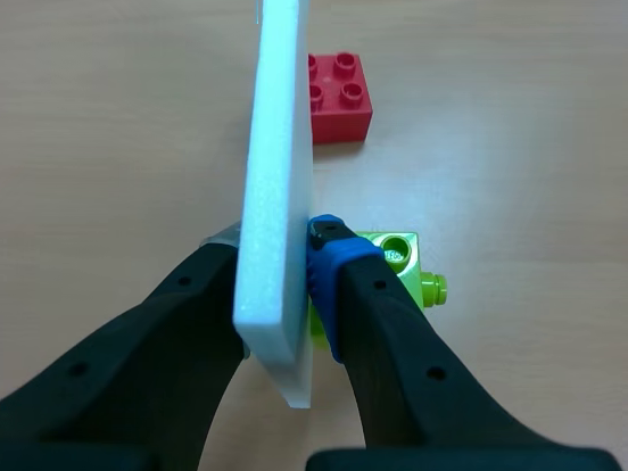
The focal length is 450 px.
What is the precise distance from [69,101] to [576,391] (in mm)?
243

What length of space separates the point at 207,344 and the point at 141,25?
194mm

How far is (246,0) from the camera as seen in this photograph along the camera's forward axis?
0.23 metres

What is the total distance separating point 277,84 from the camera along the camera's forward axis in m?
0.08

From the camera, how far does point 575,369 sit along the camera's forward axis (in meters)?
0.16

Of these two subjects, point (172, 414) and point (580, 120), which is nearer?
point (172, 414)

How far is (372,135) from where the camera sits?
202 mm

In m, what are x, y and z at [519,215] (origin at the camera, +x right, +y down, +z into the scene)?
(0.089, -0.009, 0.188)

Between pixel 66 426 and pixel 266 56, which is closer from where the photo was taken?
pixel 66 426

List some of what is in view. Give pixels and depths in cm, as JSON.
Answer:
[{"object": "lime-green brick", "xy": [405, 263], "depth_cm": 12.6}, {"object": "red brick", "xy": [339, 97], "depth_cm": 17.7}]

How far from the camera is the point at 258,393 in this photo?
0.16 m

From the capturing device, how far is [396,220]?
0.608ft

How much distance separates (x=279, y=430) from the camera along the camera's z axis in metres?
0.15

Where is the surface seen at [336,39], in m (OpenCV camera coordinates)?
(0.011, -0.101, 0.225)

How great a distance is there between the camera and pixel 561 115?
0.692ft

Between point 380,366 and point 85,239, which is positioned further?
point 85,239

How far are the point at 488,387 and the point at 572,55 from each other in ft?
0.60

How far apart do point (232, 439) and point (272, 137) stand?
0.11m
